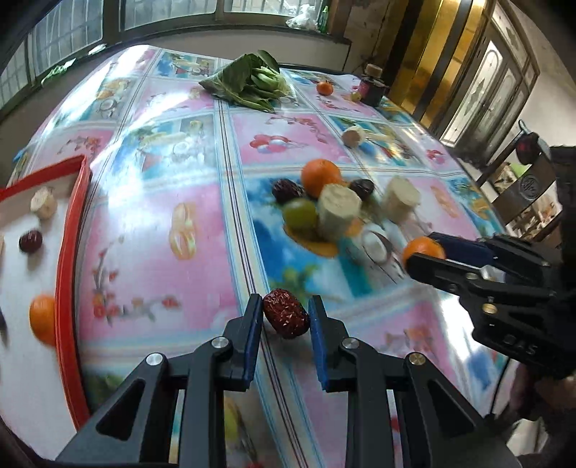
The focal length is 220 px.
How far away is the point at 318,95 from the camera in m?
0.356

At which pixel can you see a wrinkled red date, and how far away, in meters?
[286, 320], 0.109 meters

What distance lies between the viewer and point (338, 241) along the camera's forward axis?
17.2 cm

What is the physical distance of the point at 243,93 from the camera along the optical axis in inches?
11.62

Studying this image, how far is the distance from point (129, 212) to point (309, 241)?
0.154m

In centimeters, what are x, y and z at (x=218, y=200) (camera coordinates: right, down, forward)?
(-5.5, -3.5, 17.4)

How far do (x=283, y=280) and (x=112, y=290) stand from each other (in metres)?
0.124

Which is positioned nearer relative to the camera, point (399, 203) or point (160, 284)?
point (160, 284)

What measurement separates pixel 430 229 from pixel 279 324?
19.3 cm

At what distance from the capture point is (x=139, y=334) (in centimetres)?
10.9

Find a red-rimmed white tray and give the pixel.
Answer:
(70,259)

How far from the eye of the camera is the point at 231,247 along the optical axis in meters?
0.154

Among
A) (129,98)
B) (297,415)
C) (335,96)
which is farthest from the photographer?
(335,96)

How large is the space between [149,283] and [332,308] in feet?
0.409

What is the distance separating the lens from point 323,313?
0.336 ft

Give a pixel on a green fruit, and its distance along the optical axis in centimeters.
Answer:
(300, 214), 16.1 centimeters

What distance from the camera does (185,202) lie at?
0.551 ft

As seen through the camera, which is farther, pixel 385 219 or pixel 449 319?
pixel 385 219

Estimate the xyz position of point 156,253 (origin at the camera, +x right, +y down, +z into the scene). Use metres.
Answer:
(-0.093, 0.007, 0.140)

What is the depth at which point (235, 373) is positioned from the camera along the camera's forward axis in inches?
2.61
